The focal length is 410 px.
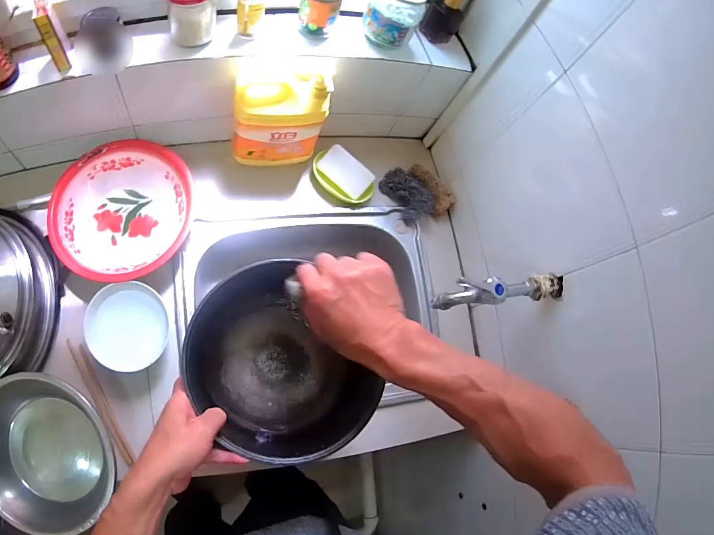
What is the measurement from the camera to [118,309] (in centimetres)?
54.1

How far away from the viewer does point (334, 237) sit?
0.754m

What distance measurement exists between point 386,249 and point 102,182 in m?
0.540

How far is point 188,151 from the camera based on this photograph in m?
0.691

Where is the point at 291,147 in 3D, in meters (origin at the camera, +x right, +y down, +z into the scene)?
(-0.108, -0.211, 0.687)

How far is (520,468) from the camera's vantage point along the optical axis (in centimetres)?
31.9

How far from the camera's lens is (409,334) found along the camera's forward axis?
15.07 inches

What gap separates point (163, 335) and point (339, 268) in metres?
0.327

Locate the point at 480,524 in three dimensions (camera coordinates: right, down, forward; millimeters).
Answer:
(305, 541, 738)

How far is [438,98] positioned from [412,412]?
58.4 centimetres

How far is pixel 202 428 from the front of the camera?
35.4cm

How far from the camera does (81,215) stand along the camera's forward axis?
0.588m

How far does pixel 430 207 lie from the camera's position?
0.788 meters

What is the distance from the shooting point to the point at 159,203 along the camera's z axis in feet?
2.094

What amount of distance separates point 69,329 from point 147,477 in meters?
0.393

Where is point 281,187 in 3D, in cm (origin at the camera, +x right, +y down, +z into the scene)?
(-13.6, -15.1, 74.0)

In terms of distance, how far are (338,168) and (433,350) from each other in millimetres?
465

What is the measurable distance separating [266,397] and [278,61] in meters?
0.487
